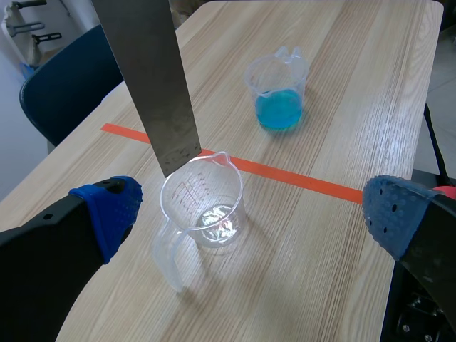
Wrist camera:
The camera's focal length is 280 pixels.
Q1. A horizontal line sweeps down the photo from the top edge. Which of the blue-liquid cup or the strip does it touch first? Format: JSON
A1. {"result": "the blue-liquid cup"}

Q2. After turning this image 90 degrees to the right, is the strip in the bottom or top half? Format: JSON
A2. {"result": "bottom"}

